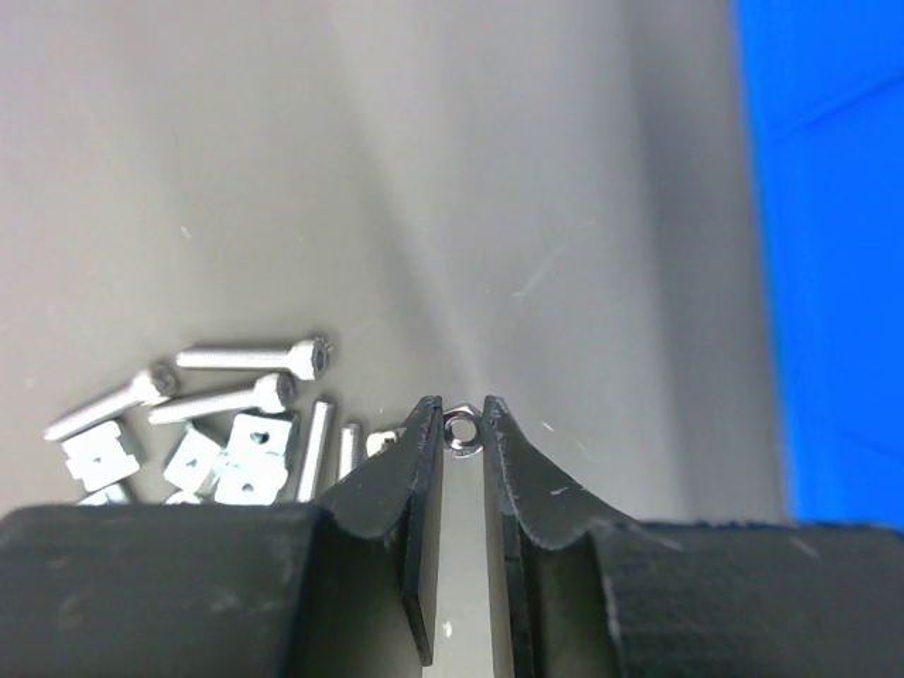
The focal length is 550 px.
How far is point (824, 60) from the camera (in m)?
0.123
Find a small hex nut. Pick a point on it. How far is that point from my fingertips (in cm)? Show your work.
Where the fingertips would meet: at (462, 411), depth ≈ 14.9 cm
Small hex nut: at (462, 445), depth ≈ 15.4 cm
Ahead = object depth - fingertip depth = 15.4 - 14.9 = 0.5 cm
Right of the fingertips ≈ 0.0 cm
Down from the fingertips ≈ 1.0 cm
Distance = √(ahead² + right² + down²) = √(0.5² + 0.0² + 1.0²) = 1.1 cm
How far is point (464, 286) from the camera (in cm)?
17.6
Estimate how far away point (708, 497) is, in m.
0.178
